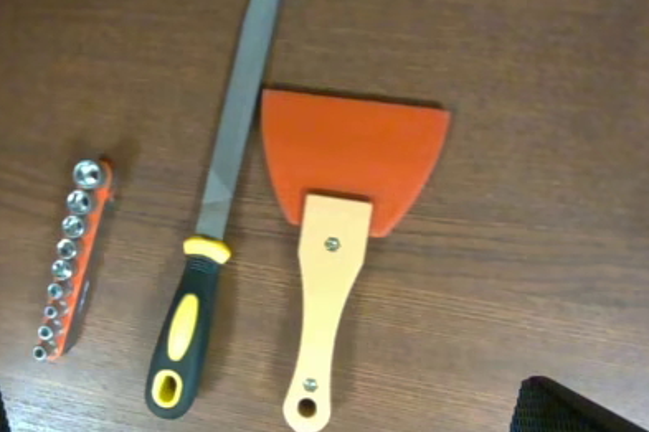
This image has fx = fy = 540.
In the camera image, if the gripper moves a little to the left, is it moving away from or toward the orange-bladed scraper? Away from.
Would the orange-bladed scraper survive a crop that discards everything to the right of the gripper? No.
